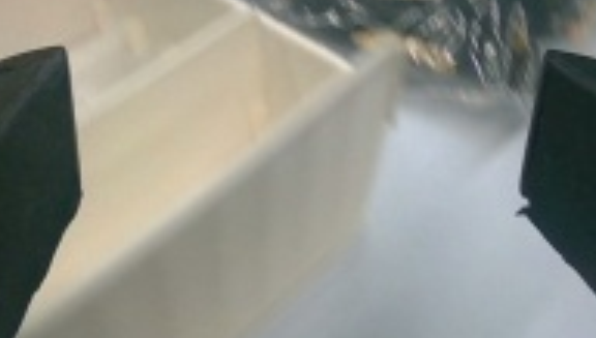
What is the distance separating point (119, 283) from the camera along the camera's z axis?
12.8cm

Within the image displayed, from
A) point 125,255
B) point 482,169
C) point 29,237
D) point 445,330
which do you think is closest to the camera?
point 29,237

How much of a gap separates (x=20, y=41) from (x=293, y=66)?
126mm

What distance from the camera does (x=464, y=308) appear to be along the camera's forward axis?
0.21m

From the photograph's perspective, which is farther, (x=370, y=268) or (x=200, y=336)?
(x=370, y=268)

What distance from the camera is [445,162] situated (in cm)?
25.3

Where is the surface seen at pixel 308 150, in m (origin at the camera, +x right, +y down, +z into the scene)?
(0.002, -0.005, 0.158)

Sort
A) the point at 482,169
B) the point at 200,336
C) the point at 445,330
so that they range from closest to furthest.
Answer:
the point at 200,336 < the point at 445,330 < the point at 482,169

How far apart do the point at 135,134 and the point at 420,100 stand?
123 mm

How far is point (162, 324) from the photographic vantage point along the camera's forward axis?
153 millimetres

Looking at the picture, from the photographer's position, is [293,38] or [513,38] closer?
[293,38]

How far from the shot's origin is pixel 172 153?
0.22 metres

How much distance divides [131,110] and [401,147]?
0.350 feet

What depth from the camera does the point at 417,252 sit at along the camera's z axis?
22.7 cm

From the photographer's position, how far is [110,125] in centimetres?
19.7

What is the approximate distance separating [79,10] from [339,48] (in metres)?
0.11

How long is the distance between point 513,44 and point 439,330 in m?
0.12

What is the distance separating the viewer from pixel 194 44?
8.15 inches

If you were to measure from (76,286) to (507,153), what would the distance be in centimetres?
18.1

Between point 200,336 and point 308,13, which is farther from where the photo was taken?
point 308,13

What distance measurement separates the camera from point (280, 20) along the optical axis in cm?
28.3

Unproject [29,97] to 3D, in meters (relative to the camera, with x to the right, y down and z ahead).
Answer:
(-0.036, -0.010, 0.089)

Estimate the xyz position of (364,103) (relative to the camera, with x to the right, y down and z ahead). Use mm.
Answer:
(16, -16, 169)
